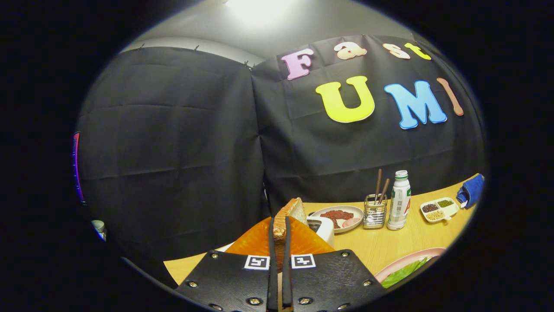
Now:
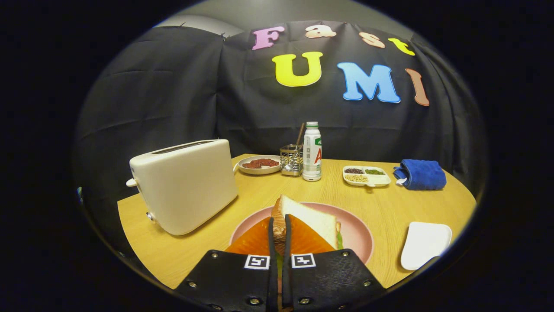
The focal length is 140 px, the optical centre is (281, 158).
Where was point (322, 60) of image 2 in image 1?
[368, 85]
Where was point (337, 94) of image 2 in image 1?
[394, 124]
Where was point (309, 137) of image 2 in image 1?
[401, 189]
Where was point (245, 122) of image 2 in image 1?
[302, 168]
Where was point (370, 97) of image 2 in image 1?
[424, 121]
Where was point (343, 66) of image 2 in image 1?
[390, 89]
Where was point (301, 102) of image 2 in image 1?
[362, 140]
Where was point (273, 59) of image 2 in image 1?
[317, 90]
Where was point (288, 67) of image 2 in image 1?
[337, 99]
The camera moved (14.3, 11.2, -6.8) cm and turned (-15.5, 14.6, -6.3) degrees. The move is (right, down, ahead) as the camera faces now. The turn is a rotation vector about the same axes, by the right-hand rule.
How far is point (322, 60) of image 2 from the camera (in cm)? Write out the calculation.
Match in image 1: (368, 85)
Lens distortion: too large to triangulate
Estimated depth ≈ 55.6 cm
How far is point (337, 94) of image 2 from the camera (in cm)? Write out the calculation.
Match in image 1: (394, 124)
Lens distortion: too large to triangulate
Estimated depth ≈ 60.0 cm
